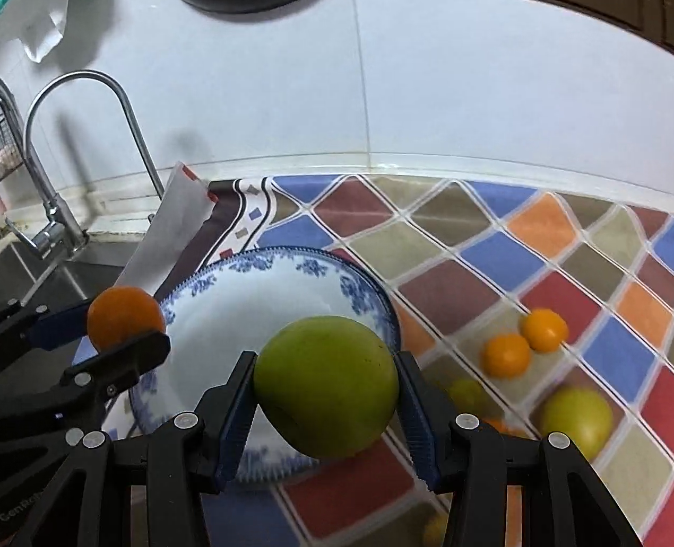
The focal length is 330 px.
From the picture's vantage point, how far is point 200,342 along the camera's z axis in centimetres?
25.0

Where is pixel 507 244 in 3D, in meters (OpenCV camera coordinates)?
(0.176, -0.029, 0.304)

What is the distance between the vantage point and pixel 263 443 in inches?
7.21

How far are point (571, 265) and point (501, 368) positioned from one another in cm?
16.7

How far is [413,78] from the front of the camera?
0.276 m

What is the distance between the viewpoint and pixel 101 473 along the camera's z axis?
0.049 m

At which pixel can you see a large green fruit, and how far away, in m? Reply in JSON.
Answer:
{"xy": [325, 385], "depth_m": 0.090}

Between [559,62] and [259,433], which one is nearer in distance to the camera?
[259,433]

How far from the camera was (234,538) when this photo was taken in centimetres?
14.1

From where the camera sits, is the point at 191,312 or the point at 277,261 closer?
the point at 191,312

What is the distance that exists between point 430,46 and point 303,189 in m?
0.208

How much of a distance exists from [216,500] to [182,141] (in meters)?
0.406

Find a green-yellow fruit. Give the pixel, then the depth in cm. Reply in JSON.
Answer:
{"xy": [575, 417], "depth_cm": 13.4}

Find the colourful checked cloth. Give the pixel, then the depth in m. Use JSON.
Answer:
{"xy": [559, 276], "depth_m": 0.264}

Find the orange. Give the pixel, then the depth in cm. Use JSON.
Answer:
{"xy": [125, 318], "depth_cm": 12.4}

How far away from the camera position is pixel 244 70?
0.978ft

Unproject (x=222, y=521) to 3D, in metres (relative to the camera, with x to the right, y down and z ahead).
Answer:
(-0.069, 0.153, 0.149)

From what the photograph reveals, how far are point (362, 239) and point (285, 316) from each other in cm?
11.9

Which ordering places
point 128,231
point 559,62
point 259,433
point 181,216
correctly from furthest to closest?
point 128,231 → point 181,216 → point 559,62 → point 259,433

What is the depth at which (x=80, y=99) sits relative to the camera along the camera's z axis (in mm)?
335

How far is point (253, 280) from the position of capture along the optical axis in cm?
29.4
